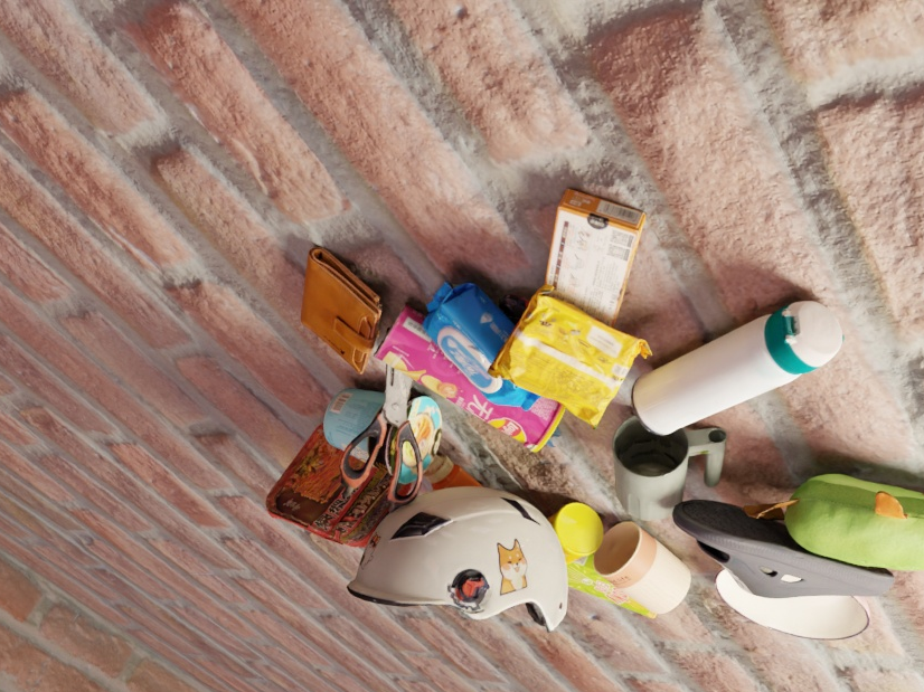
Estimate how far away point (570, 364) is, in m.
0.971
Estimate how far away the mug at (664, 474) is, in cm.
114.2
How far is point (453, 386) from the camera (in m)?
1.103
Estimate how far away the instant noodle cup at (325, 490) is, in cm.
135.5
